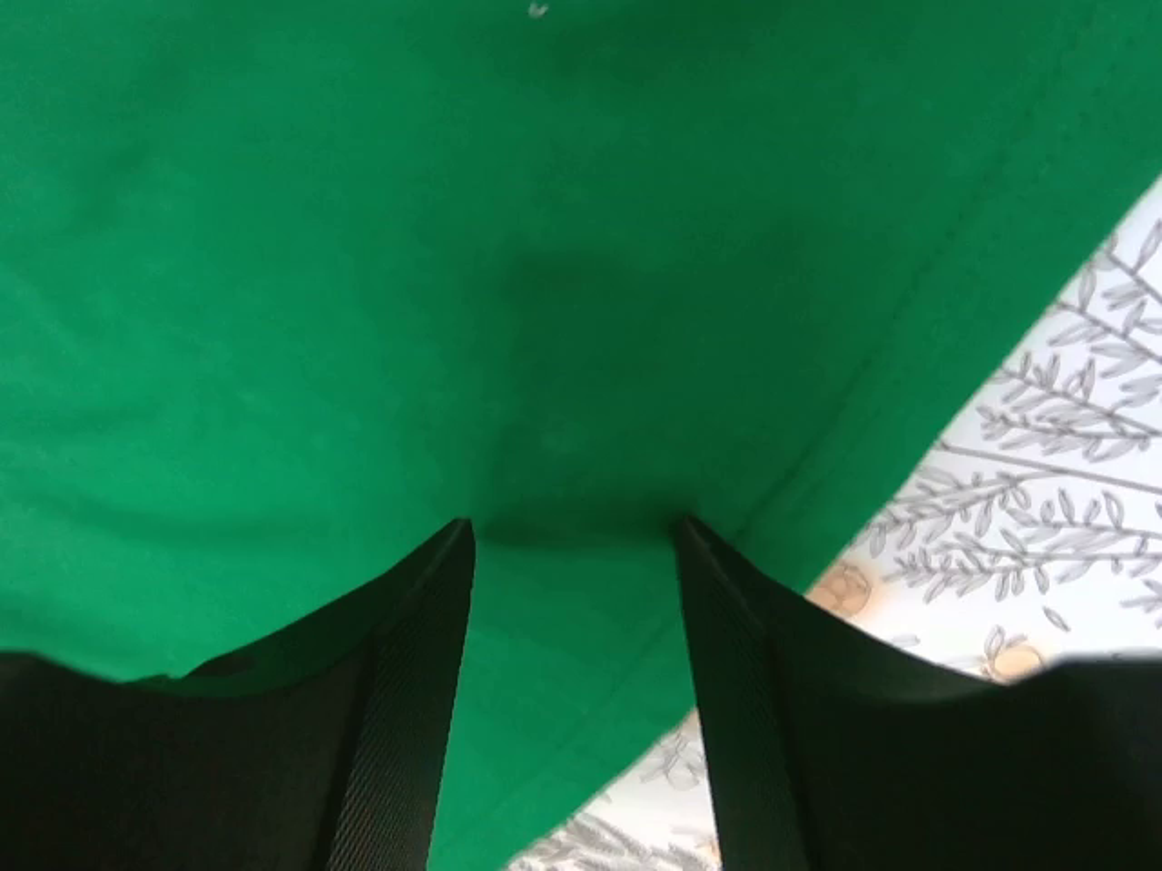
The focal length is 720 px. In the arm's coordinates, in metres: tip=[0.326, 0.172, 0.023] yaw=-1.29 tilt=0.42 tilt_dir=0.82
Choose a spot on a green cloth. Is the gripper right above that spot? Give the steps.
Green cloth: at (360, 271)
Spot straight below the gripper: (582, 516)
Error right in the image ≈ -0.043 m
Error up in the image ≈ 0.052 m
Image right, in the arm's axes = (cos(yaw), sin(yaw)) = (cos(-1.29), sin(-1.29)) = (0.277, -0.961)
Image up, in the arm's axes = (-sin(yaw), cos(yaw)) = (0.961, 0.277)
Move = error right × image right + error up × image up = -0.043 × (0.277, -0.961) + 0.052 × (0.961, 0.277) = (0.038, 0.056) m
New position = tip + move = (0.326, 0.172) + (0.038, 0.056) = (0.364, 0.228) m
Length of the move = √(0.038² + 0.056²) = 0.068 m
Lined up (within 0.02 m)? 0.068 ≥ 0.02, so no
